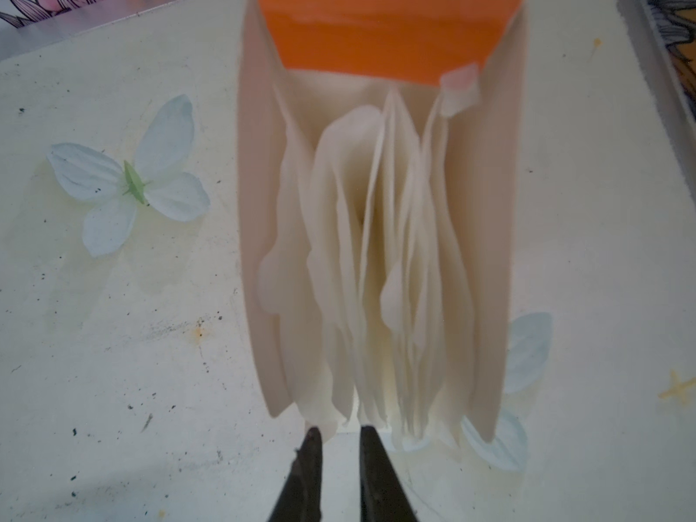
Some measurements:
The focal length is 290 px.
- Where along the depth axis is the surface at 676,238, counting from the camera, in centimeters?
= 18.1
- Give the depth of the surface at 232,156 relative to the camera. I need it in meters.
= 0.196
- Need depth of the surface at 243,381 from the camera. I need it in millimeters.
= 175
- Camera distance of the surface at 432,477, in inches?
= 6.5
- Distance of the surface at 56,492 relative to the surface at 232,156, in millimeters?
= 226
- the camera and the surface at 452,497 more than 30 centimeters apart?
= no
